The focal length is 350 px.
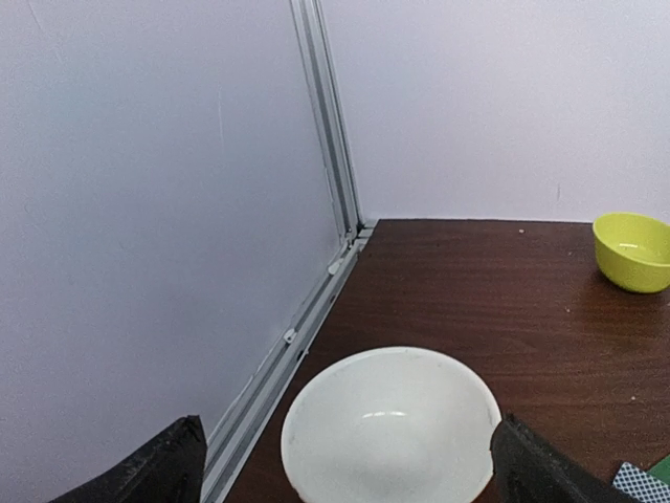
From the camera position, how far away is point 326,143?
47.4 centimetres

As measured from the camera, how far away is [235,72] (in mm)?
287

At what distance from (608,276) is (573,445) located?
0.613 feet

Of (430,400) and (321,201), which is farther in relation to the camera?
(321,201)

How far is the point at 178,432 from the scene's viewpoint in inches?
3.17

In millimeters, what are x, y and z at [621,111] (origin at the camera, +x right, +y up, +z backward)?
(355, 193, -328)

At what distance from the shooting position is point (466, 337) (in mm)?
286

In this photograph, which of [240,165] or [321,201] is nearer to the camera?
[240,165]

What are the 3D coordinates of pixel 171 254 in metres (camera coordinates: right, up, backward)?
(-0.129, 0.006, -0.240)

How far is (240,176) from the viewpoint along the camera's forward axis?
312mm

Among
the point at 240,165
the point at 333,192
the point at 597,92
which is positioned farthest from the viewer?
the point at 333,192

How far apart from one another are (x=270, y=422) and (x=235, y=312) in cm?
10.9

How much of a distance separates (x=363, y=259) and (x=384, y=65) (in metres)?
0.259

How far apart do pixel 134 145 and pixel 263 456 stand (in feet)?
0.762

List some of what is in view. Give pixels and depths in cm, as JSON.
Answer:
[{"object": "white bowl", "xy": [389, 424], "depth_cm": 20.9}]

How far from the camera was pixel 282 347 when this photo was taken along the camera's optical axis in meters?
0.361

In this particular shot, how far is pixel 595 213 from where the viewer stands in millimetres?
407

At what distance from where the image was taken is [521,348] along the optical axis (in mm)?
261
